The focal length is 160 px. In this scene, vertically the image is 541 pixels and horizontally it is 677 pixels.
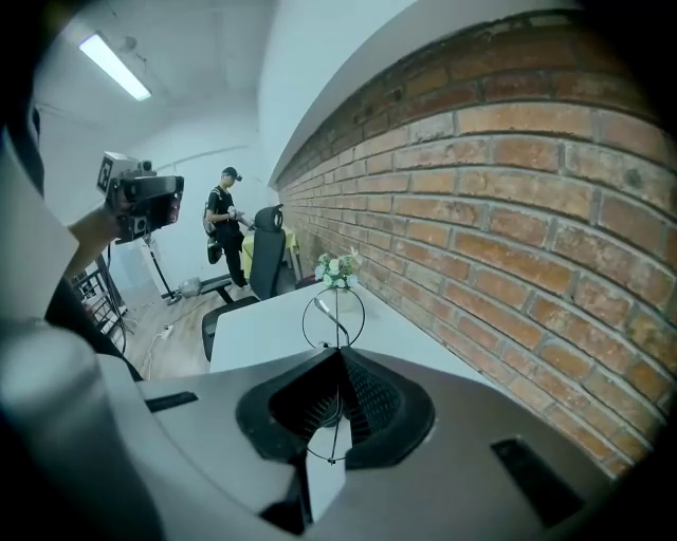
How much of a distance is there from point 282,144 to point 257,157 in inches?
73.30

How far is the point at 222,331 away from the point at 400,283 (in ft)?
2.032

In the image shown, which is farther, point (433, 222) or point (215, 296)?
point (215, 296)

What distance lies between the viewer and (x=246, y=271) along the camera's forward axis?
164.2 cm

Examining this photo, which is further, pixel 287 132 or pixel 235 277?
pixel 235 277

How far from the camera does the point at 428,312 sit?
0.398m

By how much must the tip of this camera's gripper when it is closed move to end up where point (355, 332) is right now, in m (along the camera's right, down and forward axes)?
(0.054, 0.132, 0.350)

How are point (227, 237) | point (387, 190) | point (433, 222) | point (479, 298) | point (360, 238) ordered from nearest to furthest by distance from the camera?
point (479, 298) → point (433, 222) → point (387, 190) → point (360, 238) → point (227, 237)

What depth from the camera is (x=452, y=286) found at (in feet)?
1.050

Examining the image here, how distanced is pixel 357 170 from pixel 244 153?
251.8cm

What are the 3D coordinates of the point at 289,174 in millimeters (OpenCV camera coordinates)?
(-493, -927, 1383)

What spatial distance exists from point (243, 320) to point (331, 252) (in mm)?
582

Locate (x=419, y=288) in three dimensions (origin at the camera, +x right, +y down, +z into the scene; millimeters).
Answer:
(218, 52, 412)

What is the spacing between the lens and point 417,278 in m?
0.411

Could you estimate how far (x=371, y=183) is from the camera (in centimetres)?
46.8

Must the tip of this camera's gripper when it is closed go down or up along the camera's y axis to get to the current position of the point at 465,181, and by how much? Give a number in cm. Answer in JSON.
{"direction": "up", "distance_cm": 22.0}

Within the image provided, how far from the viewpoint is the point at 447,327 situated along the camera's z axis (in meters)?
0.348

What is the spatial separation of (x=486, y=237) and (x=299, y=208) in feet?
4.428

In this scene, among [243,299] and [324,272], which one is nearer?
[324,272]

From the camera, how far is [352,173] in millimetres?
538

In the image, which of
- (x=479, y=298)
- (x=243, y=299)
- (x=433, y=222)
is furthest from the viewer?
(x=243, y=299)

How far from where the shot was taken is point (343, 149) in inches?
21.18

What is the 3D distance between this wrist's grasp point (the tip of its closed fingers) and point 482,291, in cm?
32.8

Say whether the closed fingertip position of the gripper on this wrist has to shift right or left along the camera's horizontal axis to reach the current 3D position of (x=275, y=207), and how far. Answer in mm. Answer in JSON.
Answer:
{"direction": "left", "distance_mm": 375}

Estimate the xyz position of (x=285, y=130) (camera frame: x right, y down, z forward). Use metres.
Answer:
(-0.295, -0.750, 0.671)

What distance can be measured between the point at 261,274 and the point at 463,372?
107.4 cm

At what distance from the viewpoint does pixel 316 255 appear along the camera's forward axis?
120.5 centimetres
